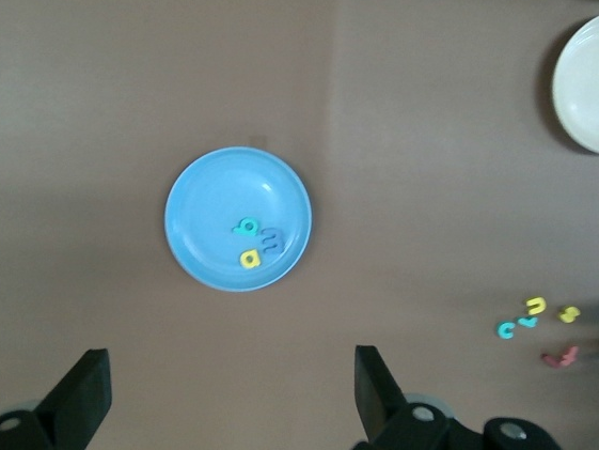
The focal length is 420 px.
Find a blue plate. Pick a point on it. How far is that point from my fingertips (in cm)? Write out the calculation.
Where the fingertips would meet: pixel (234, 354), depth ≈ 16.4 cm
Blue plate: pixel (239, 210), depth ≈ 58.1 cm
Forward = object depth - fingertip depth = 58.1 - 16.4 = 41.7 cm
Right of the fingertips ≈ -1.9 cm
Down from the fingertips ≈ -4.6 cm
Distance = √(forward² + right² + down²) = √(41.7² + (-1.9)² + (-4.6)²) = 42.0 cm
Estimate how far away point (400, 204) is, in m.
0.593
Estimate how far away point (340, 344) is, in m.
0.611
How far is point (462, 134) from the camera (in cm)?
58.6
